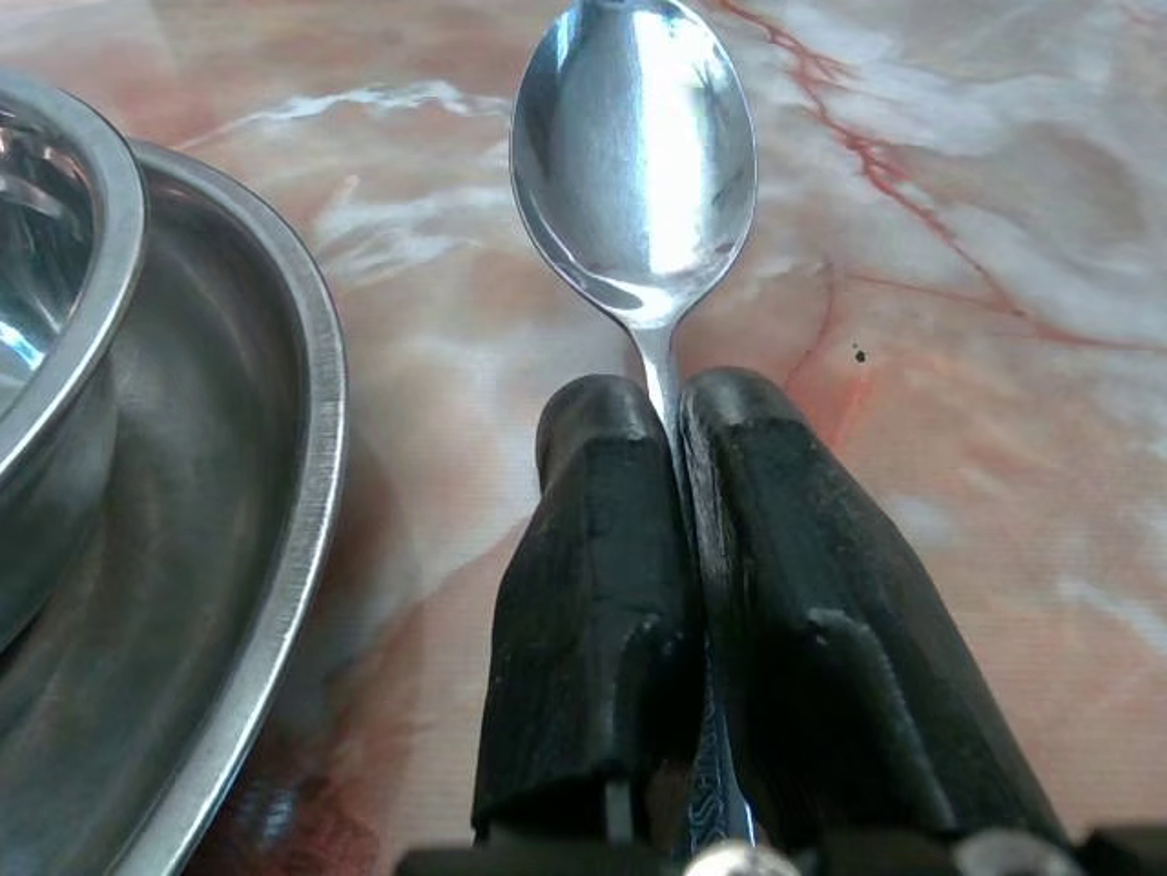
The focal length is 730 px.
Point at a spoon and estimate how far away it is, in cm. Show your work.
Location: (633, 156)
Edge pixels: (538, 248), (741, 248)
Size in pixels = 741 - 538 = 203 px
Real size ≈ 3.4 cm
Depth = focal length · real size / size in pixels = 730 · 3.4 / 203 = 12.2 cm
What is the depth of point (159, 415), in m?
0.135
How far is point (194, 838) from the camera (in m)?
0.070
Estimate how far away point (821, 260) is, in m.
0.186
